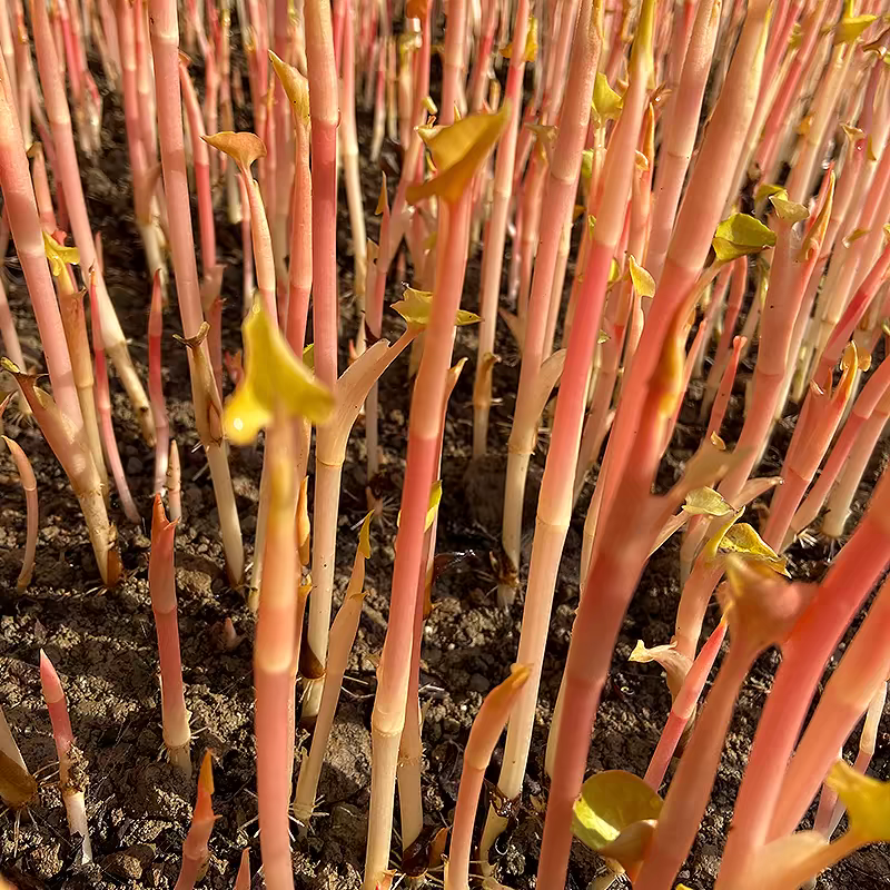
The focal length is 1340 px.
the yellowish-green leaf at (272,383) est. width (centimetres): 2.1
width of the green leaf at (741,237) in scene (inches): 0.6
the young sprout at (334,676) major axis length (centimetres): 12.1
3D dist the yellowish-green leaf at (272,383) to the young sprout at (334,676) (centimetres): 21.2
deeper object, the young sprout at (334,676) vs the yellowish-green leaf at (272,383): young sprout
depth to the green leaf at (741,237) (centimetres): 44.7
